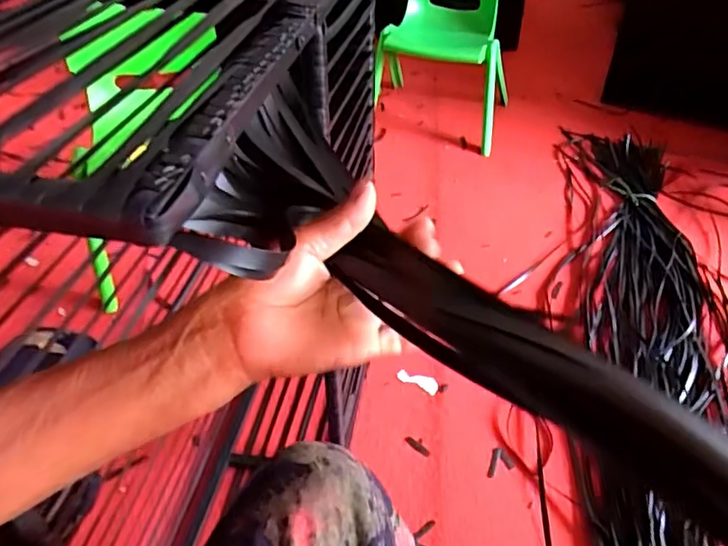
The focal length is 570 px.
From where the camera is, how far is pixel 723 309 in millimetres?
1063

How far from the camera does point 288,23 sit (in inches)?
14.59

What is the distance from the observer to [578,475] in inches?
32.49

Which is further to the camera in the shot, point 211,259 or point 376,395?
point 376,395

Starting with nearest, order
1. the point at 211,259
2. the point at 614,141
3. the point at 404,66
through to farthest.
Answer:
the point at 211,259, the point at 614,141, the point at 404,66

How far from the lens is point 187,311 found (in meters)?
0.296

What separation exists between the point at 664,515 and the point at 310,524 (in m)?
0.604

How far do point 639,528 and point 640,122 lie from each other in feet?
3.939

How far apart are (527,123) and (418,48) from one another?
378 millimetres

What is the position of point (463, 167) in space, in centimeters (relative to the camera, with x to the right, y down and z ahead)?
(27.5, -29.1, 152.6)

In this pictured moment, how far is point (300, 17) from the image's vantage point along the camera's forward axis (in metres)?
0.382

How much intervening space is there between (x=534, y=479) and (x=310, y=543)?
56.8cm

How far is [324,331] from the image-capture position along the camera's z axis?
0.299 meters

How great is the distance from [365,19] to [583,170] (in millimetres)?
1053

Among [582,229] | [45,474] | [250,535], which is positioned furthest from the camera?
[582,229]

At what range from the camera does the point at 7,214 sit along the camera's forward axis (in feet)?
0.773

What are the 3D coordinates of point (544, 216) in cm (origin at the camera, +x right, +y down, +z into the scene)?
(44.9, -14.0, 136.2)

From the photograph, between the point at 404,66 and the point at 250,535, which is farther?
the point at 404,66

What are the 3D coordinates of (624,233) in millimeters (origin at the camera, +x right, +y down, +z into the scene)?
(592, -90, 1233)

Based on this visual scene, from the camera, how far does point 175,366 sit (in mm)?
283

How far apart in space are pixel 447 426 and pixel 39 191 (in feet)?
2.556

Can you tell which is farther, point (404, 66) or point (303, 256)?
point (404, 66)

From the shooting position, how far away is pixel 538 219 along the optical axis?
1372 millimetres
